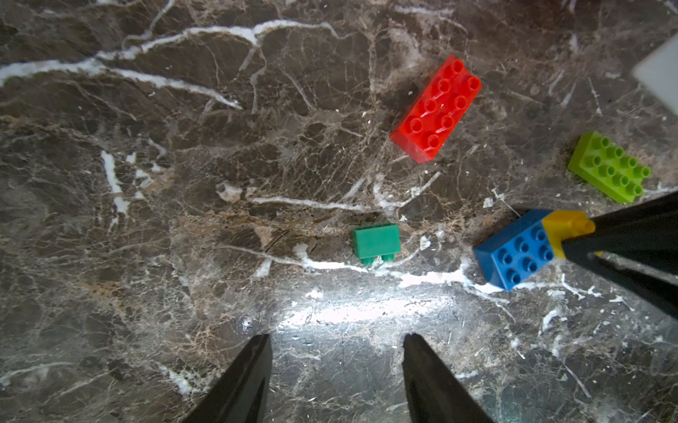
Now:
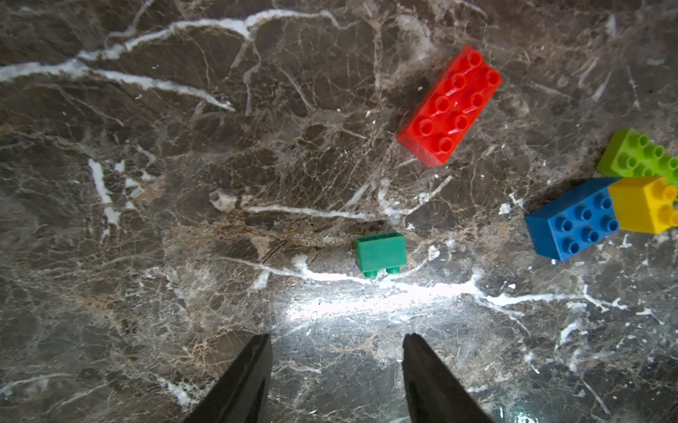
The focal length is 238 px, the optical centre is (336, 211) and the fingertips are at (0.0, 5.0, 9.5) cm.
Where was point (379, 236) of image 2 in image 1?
[375, 226]
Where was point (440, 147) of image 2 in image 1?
[429, 143]
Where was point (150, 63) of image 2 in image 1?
[164, 64]
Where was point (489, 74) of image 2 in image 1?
[470, 80]
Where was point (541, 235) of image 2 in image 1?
[520, 229]
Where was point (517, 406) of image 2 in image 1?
[506, 391]
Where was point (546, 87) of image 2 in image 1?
[521, 94]
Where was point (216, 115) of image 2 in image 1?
[224, 112]
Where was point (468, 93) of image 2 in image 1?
[452, 97]
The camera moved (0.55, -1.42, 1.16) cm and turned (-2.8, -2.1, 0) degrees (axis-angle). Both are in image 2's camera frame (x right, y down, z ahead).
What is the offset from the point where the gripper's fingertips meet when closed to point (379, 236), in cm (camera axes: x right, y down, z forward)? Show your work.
In image 1: (375, 226)
Lens distortion: small
Corrected for the turn = (375, 226) rotated by (2.8, 2.1, 0) degrees = (384, 214)
Disparity in y = 214 - 236 = -22 px
Pixels from centre = 214 - 211 = 3 px
Depth = (focal length * move down - pixels from centre * move ahead) / disparity = (238 * (-1.42) - 3 * 1.16) / (-22) = (-337.96 - 3.48) / (-22) = -341.44 / (-22) = 15.5 cm
Right of the camera = (x - centre x) * depth / focal length = (379 - 336) * 15.5 / 238 = 2.8 cm
Down from the camera = (y - centre y) * depth / focal length = (236 - 211) * 15.5 / 238 = 1.6 cm
From the fingertips = (right, down, depth) - fingertips = (2.8, 1.6, 15.5) - (0.0, 5.0, 9.5) = (2.8, -3.4, 6.0) cm
Between the fingers? no
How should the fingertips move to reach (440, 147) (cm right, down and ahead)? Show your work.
In image 1: (429, 143)
Lens distortion: small
Corrected for the turn = (429, 143) rotated by (2.8, 2.1, 0) degrees = (441, 129)
Disparity in y = 129 - 147 = -18 px
Pixels from centre = 129 - 211 = -82 px
Depth = (focal length * move down - pixels from centre * move ahead) / disparity = (238 * (-1.42) - (-82) * 1.16) / (-18) = (-337.96 - (-95.12)) / (-18) = -242.84 / (-18) = 13.5 cm
Right of the camera ≈ 5.9 cm
Down from the camera ≈ -3.4 cm
From the fingertips = (right, down, depth) - fingertips = (5.9, -3.4, 13.5) - (0.0, 5.0, 9.5) = (5.9, -8.4, 4.0) cm
Between the fingers? no
